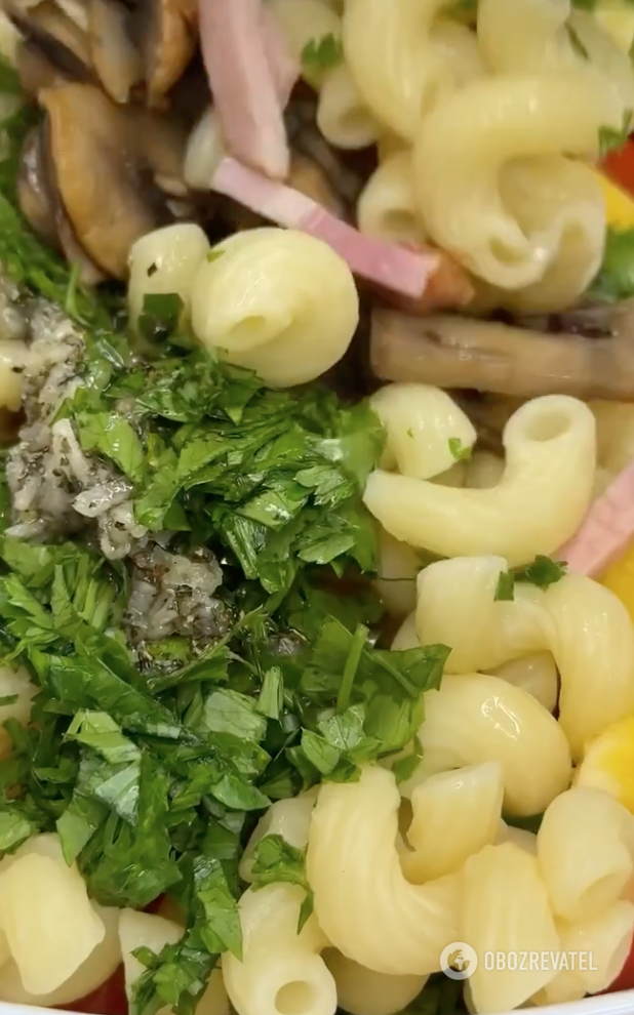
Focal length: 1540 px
the green herb leaf at 282,869 observed depth ... 19 centimetres
the chopped parsley at 530,576 max extent ... 1 centimetre
the chopped parsley at 530,576 distance from lens ... 21 centimetres
width of the browned mushroom cap at 108,170 in scene ... 2 centimetres
